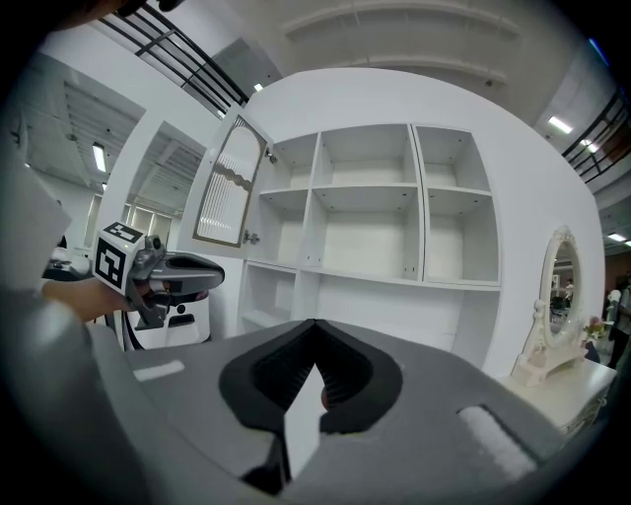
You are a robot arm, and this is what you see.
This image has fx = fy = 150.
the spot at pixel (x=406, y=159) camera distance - 54.7 centimeters
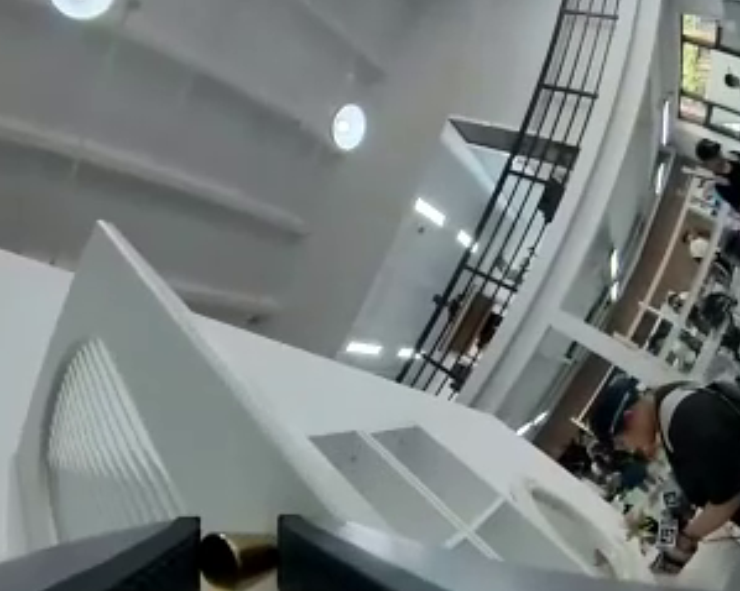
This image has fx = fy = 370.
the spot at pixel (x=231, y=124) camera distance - 415.2 centimeters
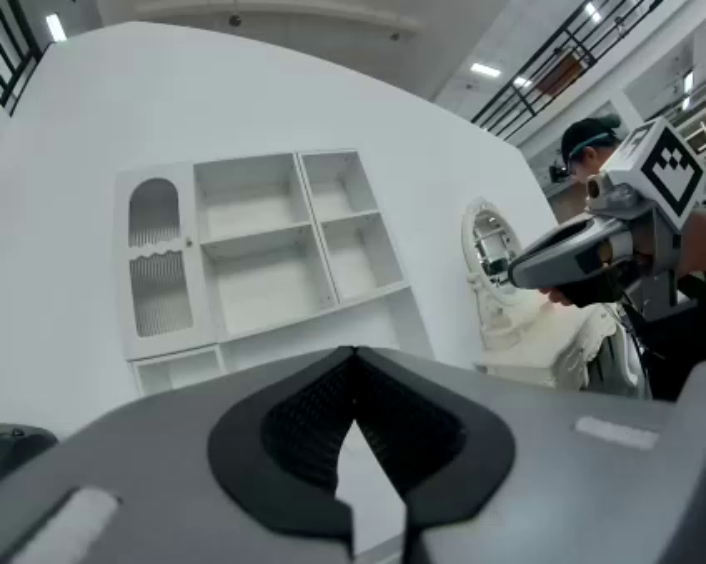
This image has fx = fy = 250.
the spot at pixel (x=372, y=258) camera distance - 112.6 centimeters
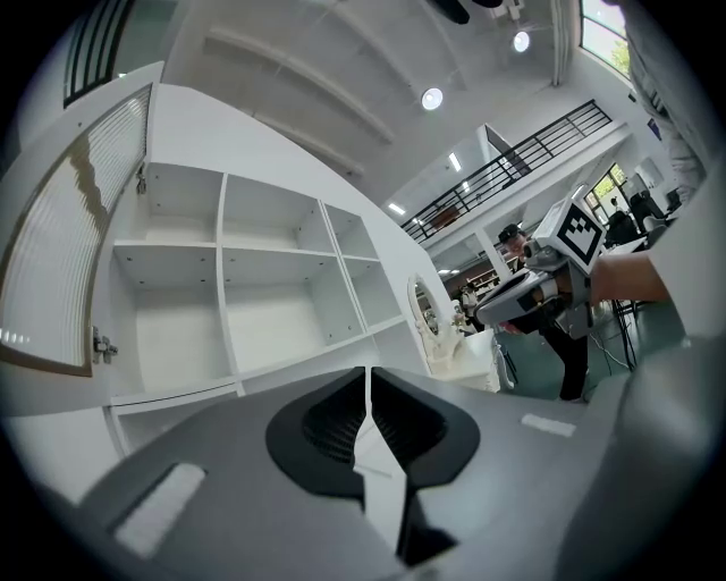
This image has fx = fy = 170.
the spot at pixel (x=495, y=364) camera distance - 93.8 centimeters
